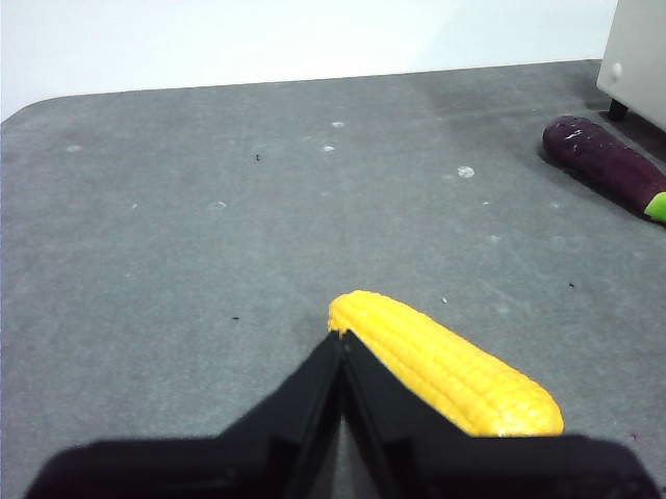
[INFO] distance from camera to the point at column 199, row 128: 572 mm
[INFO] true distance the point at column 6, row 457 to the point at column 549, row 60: 816 mm
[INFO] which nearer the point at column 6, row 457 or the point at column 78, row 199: the point at column 6, row 457
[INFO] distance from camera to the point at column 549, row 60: 745 mm
